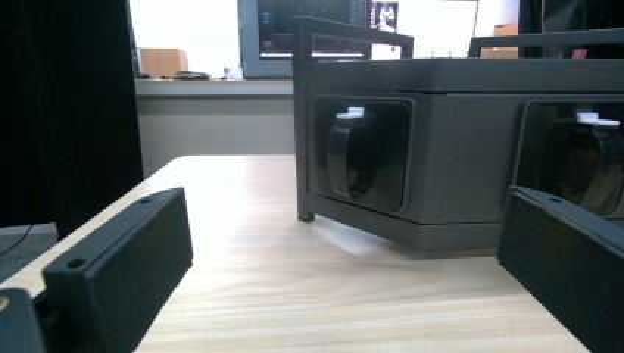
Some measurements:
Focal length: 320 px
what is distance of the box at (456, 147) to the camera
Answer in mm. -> 190 mm.
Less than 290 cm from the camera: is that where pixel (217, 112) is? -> Yep.
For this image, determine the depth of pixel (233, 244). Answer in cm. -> 23.3 cm.
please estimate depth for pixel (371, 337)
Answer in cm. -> 14.9 cm.
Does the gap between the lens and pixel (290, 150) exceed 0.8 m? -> Yep.
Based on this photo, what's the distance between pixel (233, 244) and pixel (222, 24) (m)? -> 3.742 m.
